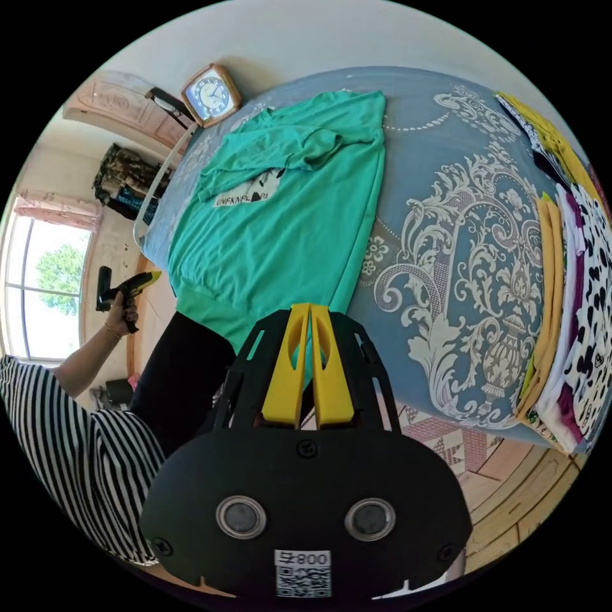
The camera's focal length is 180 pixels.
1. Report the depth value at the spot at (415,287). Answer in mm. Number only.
187
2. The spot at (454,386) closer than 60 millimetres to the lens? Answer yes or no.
no
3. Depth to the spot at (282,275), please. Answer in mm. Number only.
255
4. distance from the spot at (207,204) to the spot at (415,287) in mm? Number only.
523
